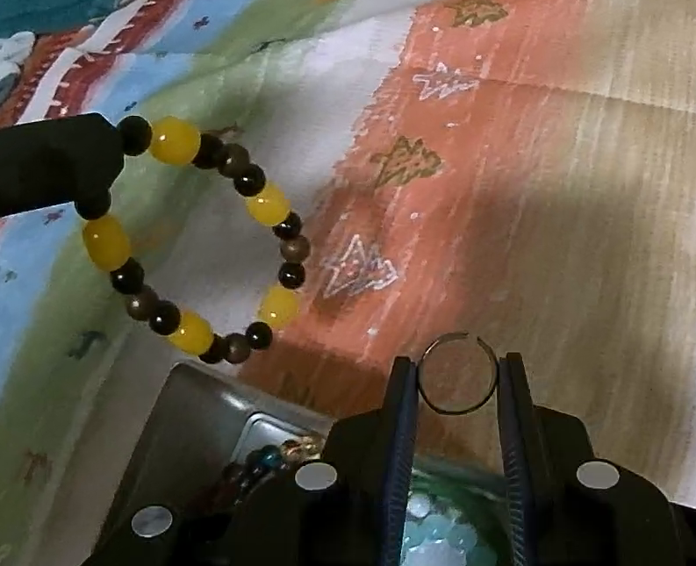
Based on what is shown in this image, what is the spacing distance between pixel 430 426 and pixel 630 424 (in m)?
0.085

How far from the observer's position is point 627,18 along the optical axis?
0.976 ft

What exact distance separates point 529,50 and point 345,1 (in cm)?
16.3

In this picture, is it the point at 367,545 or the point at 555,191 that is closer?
the point at 367,545

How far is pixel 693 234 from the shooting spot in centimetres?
22.1

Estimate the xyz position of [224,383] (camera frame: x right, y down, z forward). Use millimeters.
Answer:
(-47, 37, 196)

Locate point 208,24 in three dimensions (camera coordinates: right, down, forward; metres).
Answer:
(-0.141, -0.235, 0.454)

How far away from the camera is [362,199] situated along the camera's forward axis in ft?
0.968

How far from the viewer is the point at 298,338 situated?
0.864 ft

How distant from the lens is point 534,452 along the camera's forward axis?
8.3cm

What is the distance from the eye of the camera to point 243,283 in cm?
28.8

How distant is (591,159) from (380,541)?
9.74 inches

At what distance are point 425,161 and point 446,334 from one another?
0.104m

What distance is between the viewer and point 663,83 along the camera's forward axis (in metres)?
0.266

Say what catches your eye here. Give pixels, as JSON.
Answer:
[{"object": "thin metal ring", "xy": [459, 373]}]

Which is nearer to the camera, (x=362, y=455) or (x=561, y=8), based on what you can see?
(x=362, y=455)

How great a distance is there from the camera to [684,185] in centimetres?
23.4

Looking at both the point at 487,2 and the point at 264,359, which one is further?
the point at 487,2
